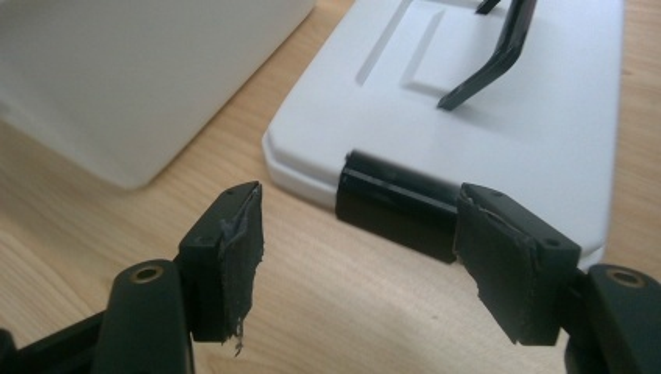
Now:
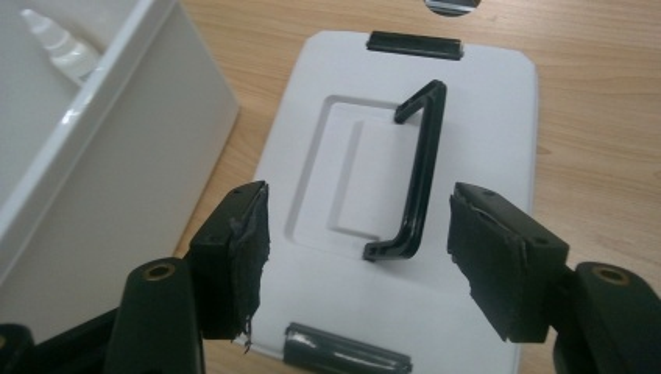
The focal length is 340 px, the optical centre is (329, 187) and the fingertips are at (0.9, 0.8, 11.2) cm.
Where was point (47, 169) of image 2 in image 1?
out of view
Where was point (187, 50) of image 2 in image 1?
out of view
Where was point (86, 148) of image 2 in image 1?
out of view
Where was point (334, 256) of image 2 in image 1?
[406, 104]
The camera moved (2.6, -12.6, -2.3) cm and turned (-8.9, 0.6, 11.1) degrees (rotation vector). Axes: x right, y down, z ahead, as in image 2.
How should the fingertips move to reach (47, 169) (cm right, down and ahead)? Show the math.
In image 1: out of view, so can't triangulate
Depth ≈ 13.5 cm
Right of the camera = (x − centre x) × depth ÷ focal length = (47 − 329) × 13.5 ÷ 340 = -11.2 cm
Down from the camera = (y − centre y) × depth ÷ focal length = (169 − 187) × 13.5 ÷ 340 = -0.7 cm
From the fingertips = (right, down, depth) − fingertips = (-11.2, -0.7, 13.5) − (0.9, 0.8, 11.2) = (-12.1, -1.5, 2.3) cm
Between the fingers? no
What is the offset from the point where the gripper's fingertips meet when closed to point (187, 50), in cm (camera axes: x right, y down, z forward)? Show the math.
In image 1: out of view, so can't triangulate
Depth ≈ 19.8 cm
Right of the camera = (x − centre x) × depth ÷ focal length = (187 − 329) × 19.8 ÷ 340 = -8.3 cm
Down from the camera = (y − centre y) × depth ÷ focal length = (50 − 187) × 19.8 ÷ 340 = -8.0 cm
From the fingertips = (right, down, depth) − fingertips = (-8.3, -8.0, 19.8) − (0.9, 0.8, 11.2) = (-9.2, -8.8, 8.6) cm
Between the fingers? no
